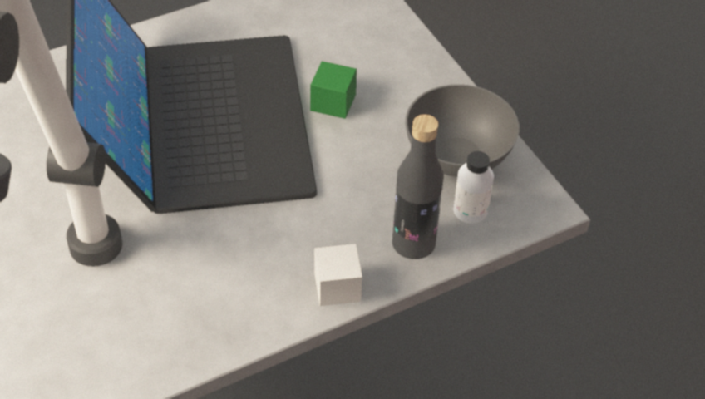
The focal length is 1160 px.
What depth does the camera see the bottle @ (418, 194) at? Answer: 1.46 metres.
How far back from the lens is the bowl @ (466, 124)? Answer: 1.71 metres.
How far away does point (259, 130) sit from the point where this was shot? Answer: 1.69 metres.
